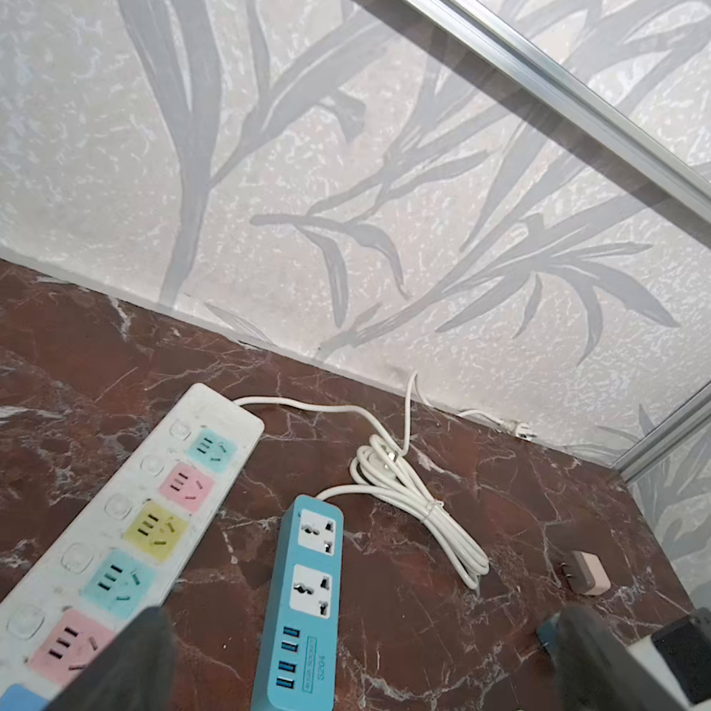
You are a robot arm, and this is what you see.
Input: For someone facing the camera, would it be right to tell them the long white power strip at pixel [105, 572] is on their right compared to the blue power strip at pixel [296, 668]?
Output: yes
Input: If every pixel's x is replaced by image width minus x, does the blue power strip at pixel [296, 668] then sit to the right or left of the long white power strip at pixel [105, 572]?
Output: left
